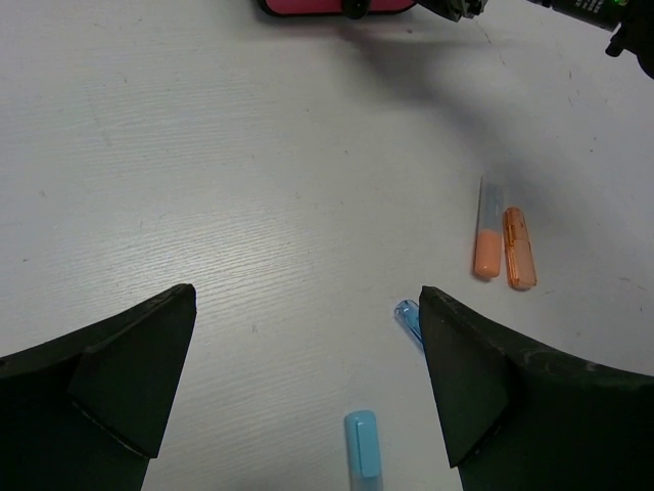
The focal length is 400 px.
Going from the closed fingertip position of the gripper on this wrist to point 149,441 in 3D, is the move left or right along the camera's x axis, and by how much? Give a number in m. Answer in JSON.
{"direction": "left", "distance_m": 0.043}

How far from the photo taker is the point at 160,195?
326 millimetres

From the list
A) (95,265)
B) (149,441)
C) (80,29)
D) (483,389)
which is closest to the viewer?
(483,389)

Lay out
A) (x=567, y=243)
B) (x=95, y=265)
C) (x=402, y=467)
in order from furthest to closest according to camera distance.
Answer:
(x=567, y=243) > (x=402, y=467) > (x=95, y=265)

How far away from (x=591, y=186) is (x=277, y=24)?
40.3cm

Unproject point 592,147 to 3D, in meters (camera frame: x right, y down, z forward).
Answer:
(0.339, -0.126, 0.493)

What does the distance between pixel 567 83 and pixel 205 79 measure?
1.491 ft

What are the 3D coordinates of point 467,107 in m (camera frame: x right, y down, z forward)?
(0.167, -0.160, 0.450)

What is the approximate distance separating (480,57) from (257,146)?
0.310 m

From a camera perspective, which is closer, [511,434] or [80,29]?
[511,434]

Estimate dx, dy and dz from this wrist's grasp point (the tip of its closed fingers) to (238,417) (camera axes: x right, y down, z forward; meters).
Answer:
(-0.055, 0.108, 0.147)

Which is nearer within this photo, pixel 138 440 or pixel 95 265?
pixel 138 440

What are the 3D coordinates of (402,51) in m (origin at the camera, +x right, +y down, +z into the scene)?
(0.093, -0.221, 0.446)

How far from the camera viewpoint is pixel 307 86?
1.302 ft

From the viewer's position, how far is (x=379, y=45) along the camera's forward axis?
0.439 metres

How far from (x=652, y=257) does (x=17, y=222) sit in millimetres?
641

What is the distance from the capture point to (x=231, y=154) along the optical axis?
35.4 centimetres

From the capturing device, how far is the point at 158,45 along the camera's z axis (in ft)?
1.191

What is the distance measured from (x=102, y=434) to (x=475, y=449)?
0.086 meters

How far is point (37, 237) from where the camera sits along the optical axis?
11.50 inches

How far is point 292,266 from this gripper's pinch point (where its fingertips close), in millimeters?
193

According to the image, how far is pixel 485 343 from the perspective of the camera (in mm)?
90

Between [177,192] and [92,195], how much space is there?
0.208ft

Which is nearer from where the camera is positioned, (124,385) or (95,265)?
(124,385)

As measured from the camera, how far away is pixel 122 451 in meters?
0.097

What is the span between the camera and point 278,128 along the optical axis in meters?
0.375

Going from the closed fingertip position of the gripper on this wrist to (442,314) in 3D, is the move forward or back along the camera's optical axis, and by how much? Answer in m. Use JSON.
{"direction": "back", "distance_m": 0.030}
